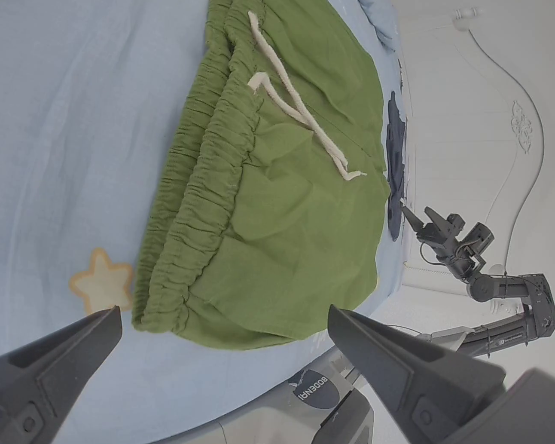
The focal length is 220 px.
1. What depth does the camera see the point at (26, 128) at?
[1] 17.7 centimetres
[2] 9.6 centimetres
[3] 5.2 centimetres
3
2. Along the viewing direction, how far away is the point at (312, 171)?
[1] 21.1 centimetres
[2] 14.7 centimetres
1
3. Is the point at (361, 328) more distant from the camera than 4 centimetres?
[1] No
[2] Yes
2
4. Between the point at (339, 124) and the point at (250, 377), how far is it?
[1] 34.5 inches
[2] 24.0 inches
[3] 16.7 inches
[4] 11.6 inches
4
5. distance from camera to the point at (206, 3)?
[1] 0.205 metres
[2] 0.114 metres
2
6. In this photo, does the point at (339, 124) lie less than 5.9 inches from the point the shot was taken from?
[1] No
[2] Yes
1
